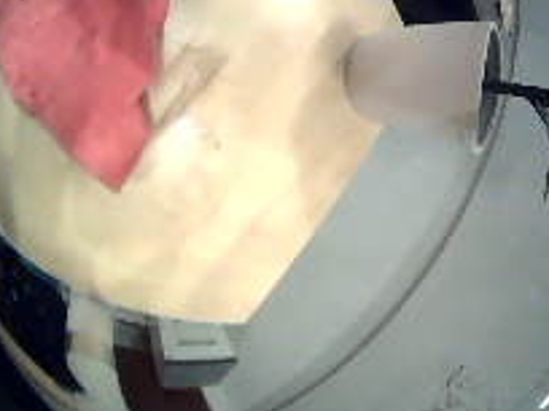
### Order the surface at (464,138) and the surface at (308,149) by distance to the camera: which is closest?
the surface at (464,138)

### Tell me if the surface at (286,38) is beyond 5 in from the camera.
yes

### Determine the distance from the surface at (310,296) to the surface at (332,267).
roughly 6.7 in

